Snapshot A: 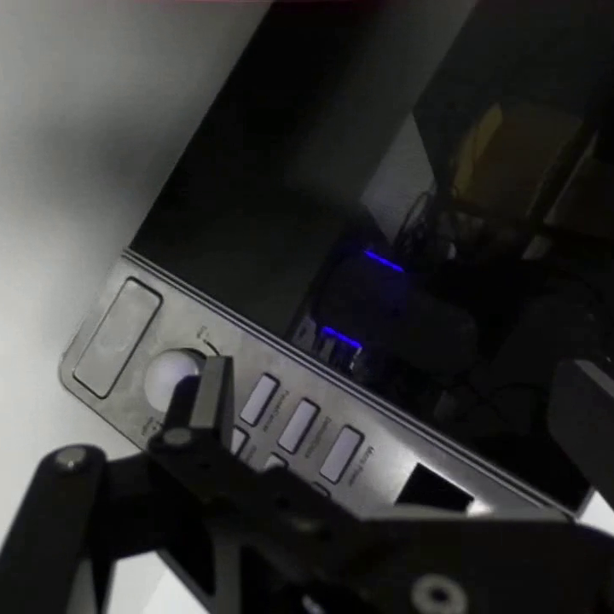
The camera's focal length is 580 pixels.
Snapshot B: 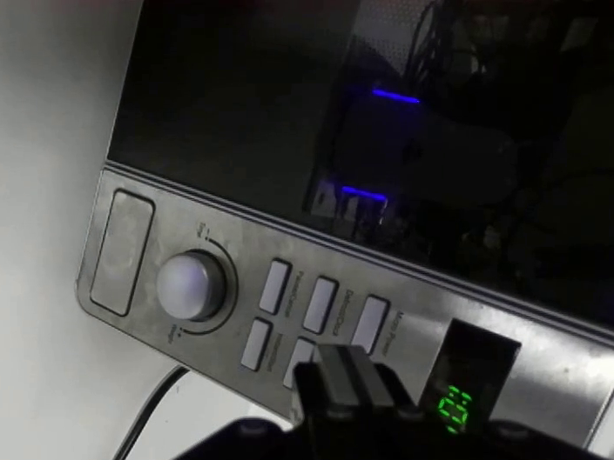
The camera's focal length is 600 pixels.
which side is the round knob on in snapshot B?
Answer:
left
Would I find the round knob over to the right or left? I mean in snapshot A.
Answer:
left
